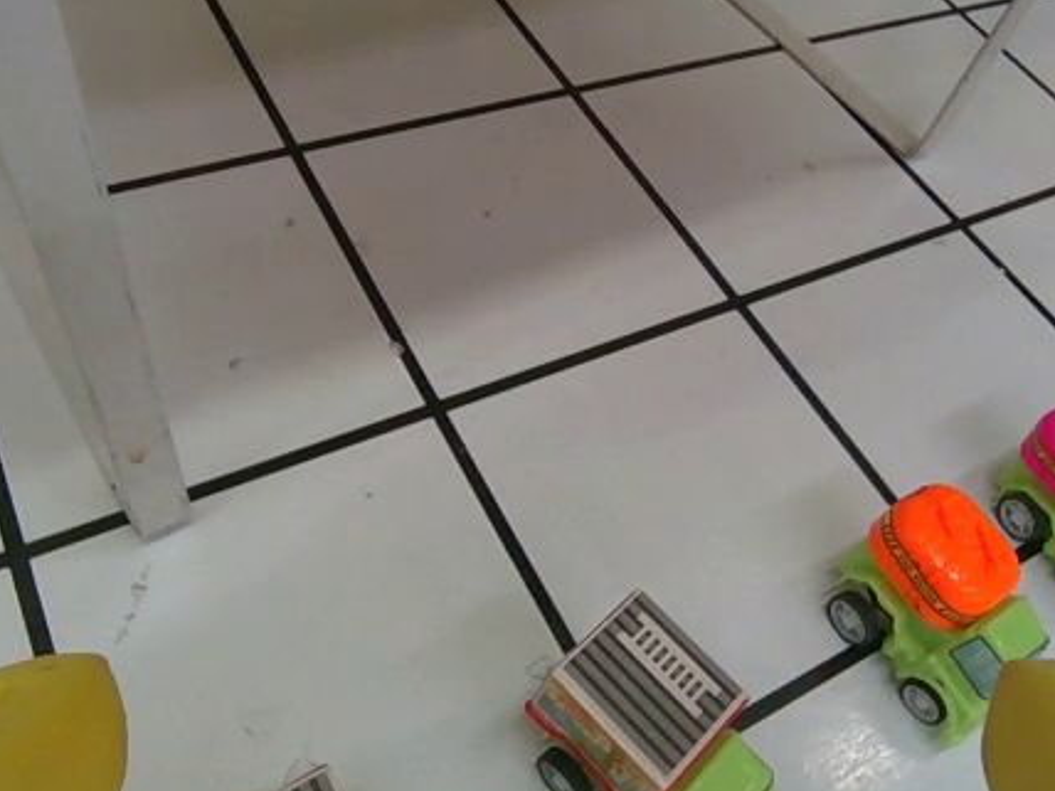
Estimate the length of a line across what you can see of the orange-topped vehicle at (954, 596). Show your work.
True span ≈ 3.7 cm
Edge pixels: (889, 656), (1009, 547)
Span in the image = √((1009 - 889)² + (656 - 547)²) = 162 px
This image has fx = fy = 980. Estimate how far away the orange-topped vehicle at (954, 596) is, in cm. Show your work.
Depth = focal length × true span / span in the image = 980 × 3.7 / 162 = 22.4 cm
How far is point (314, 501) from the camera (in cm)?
22.8
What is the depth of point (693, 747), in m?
0.174
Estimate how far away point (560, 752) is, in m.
0.194
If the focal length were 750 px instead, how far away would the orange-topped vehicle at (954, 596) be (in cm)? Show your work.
Depth = focal length × true span / span in the image = 750 × 3.7 / 162 = 17.1 cm
